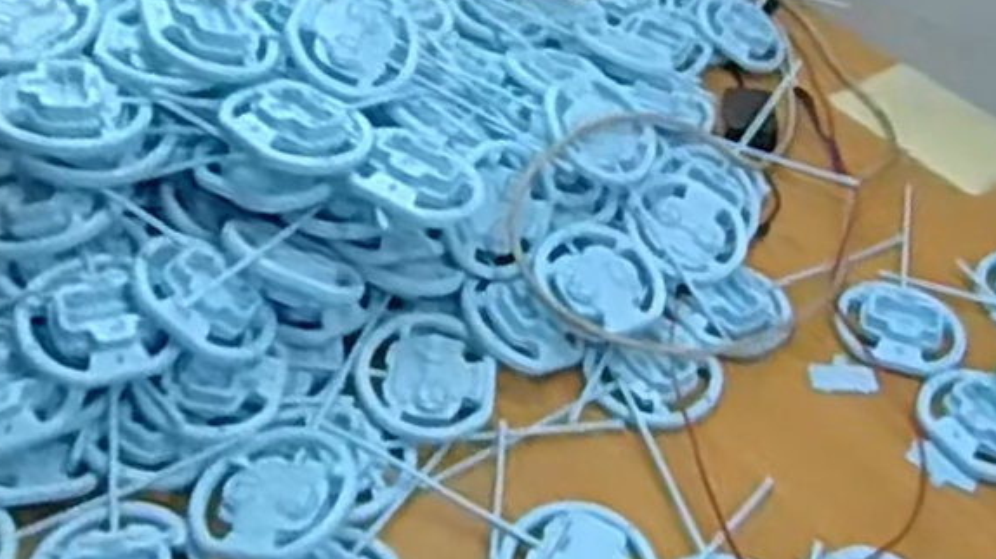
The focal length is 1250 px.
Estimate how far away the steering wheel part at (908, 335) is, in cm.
101.7
